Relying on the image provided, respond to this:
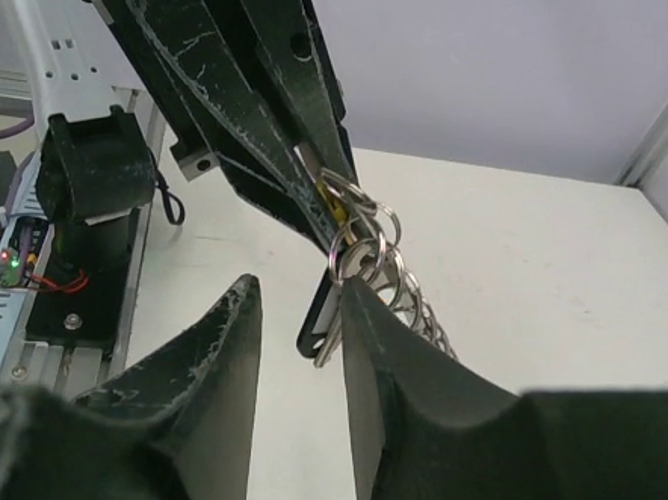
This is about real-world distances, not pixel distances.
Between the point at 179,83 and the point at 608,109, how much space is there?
81.2cm

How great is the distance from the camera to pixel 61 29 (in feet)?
1.458

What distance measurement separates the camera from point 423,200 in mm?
734

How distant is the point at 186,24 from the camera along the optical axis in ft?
0.599

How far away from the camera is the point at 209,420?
70 millimetres

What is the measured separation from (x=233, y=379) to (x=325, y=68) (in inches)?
6.68

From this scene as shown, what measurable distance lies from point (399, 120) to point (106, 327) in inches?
20.23

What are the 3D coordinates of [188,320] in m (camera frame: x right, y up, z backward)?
(-0.127, -0.061, -0.509)

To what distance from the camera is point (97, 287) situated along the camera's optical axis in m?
0.503

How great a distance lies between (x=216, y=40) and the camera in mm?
187

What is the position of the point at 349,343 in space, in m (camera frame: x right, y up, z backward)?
(0.003, -0.020, -0.126)

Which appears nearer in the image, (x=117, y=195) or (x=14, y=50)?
(x=117, y=195)

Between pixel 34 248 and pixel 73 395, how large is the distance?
16.7cm

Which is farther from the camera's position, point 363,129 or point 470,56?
point 363,129

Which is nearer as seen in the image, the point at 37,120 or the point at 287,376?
the point at 37,120

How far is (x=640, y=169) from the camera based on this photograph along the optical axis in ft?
3.030

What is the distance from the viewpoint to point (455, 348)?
567 millimetres

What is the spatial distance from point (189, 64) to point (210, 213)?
0.438m

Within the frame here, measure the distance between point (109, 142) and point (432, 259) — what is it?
0.365m

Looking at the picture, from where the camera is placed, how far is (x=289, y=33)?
0.193 metres

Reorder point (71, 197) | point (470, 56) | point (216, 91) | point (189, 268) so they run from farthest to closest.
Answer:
point (470, 56), point (189, 268), point (71, 197), point (216, 91)

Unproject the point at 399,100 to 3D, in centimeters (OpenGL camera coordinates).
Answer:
(9.0, 20.7, -80.9)

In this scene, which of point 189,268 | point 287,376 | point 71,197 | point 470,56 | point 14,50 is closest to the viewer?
point 71,197
